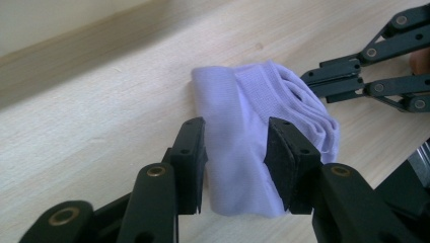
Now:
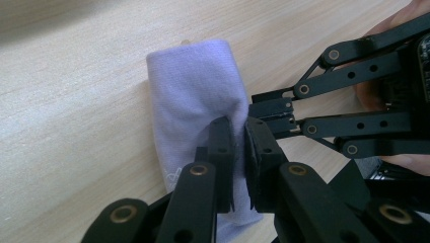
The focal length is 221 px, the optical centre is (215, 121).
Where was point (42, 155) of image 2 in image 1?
[155, 133]
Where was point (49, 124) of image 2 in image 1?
[160, 109]
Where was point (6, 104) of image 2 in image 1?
[134, 94]
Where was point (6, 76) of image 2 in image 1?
[134, 73]
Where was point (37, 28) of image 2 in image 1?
[153, 37]
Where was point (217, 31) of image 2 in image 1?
[283, 35]
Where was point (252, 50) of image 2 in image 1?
[313, 50]
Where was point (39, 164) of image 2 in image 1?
[153, 140]
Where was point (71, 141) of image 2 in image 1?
[175, 123]
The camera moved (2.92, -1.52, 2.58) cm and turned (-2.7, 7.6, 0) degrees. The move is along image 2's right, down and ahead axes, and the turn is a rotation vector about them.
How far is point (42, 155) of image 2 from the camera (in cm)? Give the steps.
Same point in image 1: (155, 133)
Lens distortion: small
Corrected for the turn = (155, 133) rotated by (2.7, -7.6, 0) degrees = (122, 123)
Parallax in x = 122 − 42 = 80 px
Pixels from centre = 122 − 215 = -93 px
Depth = (focal length × move right − pixels from centre × move ahead) / parallax = (221 × 2.92 − (-93) × 2.58) / 80 = (645.32 − (-239.94)) / 80 = 885.26 / 80 = 11.1 cm
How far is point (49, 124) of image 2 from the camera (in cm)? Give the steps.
Same point in image 1: (160, 109)
Lens distortion: small
Corrected for the turn = (160, 109) rotated by (2.7, -7.6, 0) degrees = (127, 98)
Parallax in x = 127 − 49 = 78 px
Pixels from centre = 127 − 215 = -88 px
Depth = (focal length × move right − pixels from centre × move ahead) / parallax = (221 × 2.92 − (-88) × 2.58) / 78 = (645.32 − (-227.04)) / 78 = 872.36 / 78 = 11.2 cm
